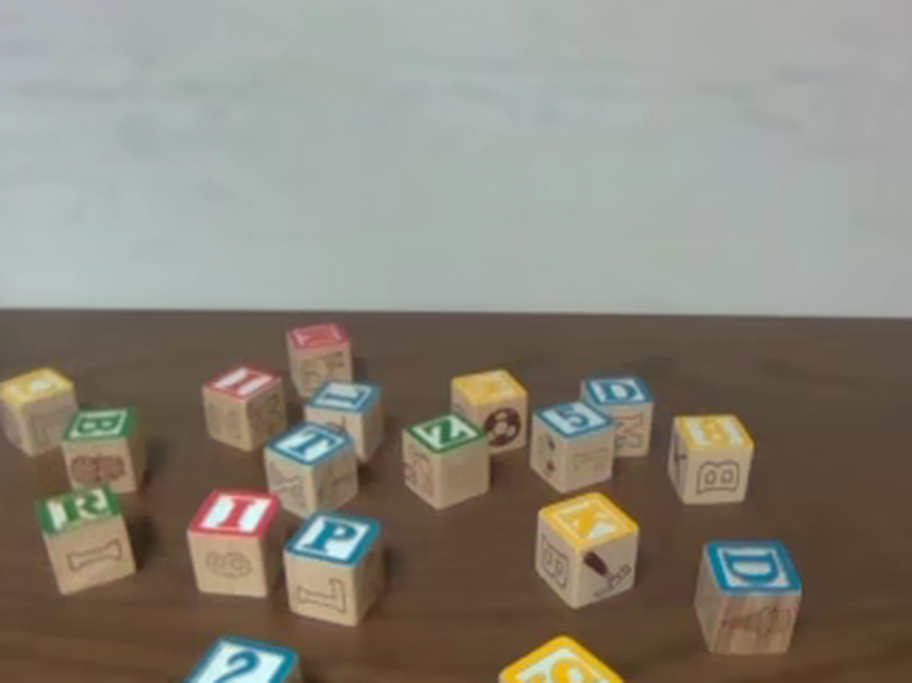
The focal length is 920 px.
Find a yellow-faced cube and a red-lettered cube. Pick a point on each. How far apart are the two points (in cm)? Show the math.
Yellow-faced cube: pixel (587, 534), depth ≈ 35.1 cm
Red-lettered cube: pixel (236, 531), depth ≈ 35.2 cm
Difference in the image plane ≈ 13.4 cm
Depth difference = 35.2 - 35.1 = 0.1 cm
Straight-line distance = √(difference in the image plane² + depth difference²) = √(13.4² + 0.1²) = 13.4 cm
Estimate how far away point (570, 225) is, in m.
0.583
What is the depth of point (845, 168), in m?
0.559
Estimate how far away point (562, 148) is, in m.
0.557
